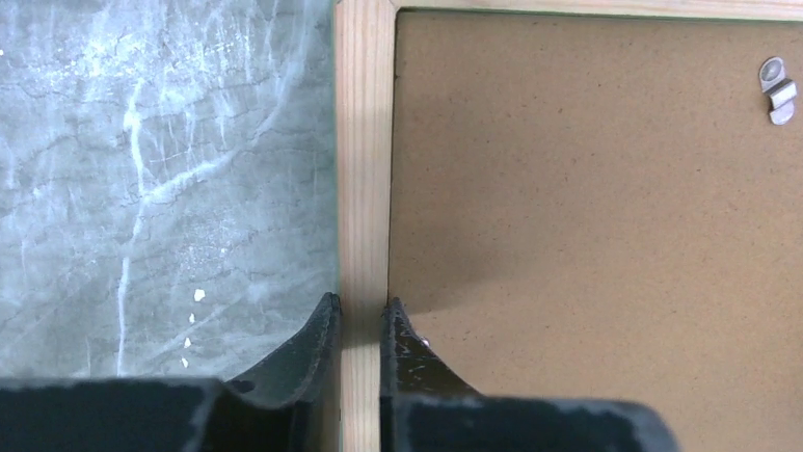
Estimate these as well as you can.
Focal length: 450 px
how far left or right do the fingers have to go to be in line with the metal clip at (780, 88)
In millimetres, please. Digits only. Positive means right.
132
